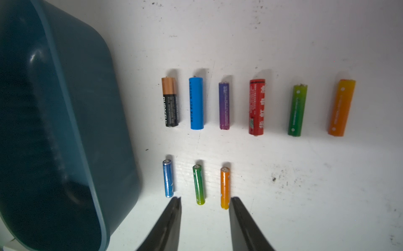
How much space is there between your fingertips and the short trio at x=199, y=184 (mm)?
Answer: 66 millimeters
